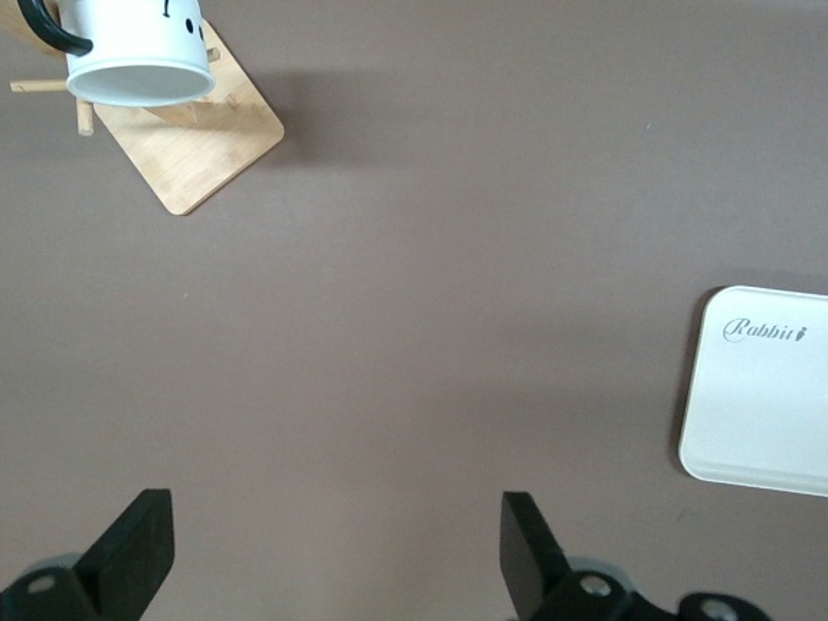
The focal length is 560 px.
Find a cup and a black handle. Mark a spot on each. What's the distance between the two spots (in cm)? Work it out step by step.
Cup: at (128, 36), depth ≈ 32.9 cm
Black handle: at (39, 19), depth ≈ 30.9 cm
Difference in the image plane ≈ 4.1 cm
Depth difference = 32.9 - 30.9 = 2.0 cm
Straight-line distance = √(difference in the image plane² + depth difference²) = √(4.1² + 2.0²) = 4.6 cm
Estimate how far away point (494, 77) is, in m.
0.601
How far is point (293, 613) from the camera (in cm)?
67.8
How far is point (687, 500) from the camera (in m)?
0.636
